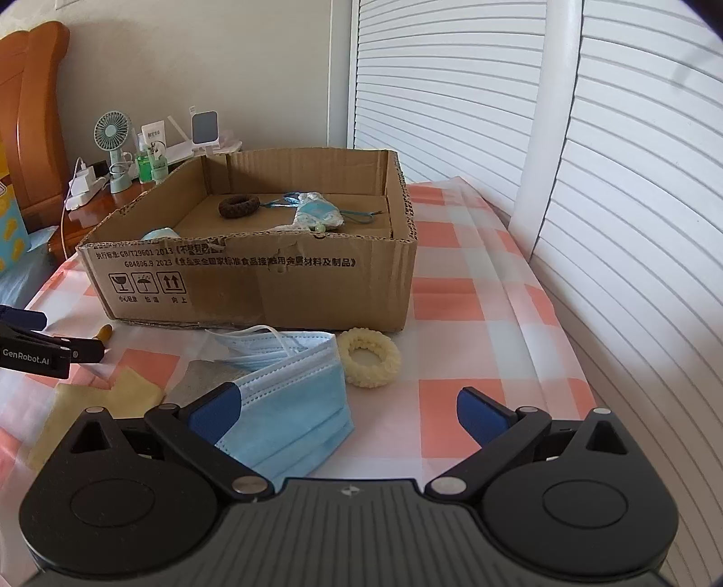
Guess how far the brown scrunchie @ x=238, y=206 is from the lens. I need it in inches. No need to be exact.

About 14 inches

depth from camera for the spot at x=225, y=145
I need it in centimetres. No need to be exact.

About 75 centimetres

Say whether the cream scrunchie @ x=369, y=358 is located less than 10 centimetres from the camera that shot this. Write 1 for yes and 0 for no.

0

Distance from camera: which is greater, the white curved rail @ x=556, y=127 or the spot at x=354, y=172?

The spot at x=354, y=172

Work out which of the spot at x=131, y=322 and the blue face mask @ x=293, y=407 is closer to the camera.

The blue face mask @ x=293, y=407

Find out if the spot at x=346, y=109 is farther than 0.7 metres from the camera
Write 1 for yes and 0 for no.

1

